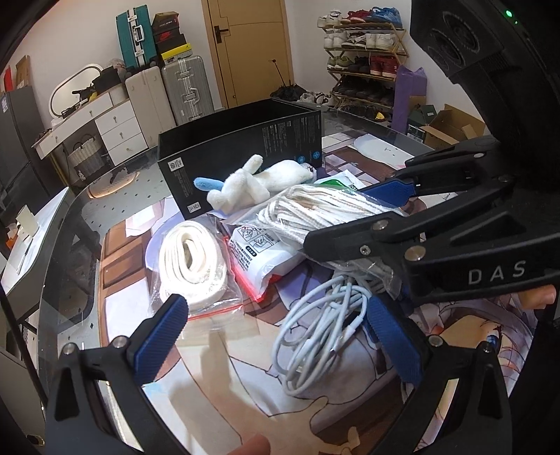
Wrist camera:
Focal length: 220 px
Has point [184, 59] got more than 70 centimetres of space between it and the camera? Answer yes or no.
yes
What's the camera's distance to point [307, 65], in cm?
180.9 centimetres
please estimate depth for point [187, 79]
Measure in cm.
125.4 centimetres
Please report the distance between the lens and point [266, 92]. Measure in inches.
82.3 inches
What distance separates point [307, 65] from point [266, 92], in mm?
581 millimetres
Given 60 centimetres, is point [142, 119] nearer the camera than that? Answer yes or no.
no
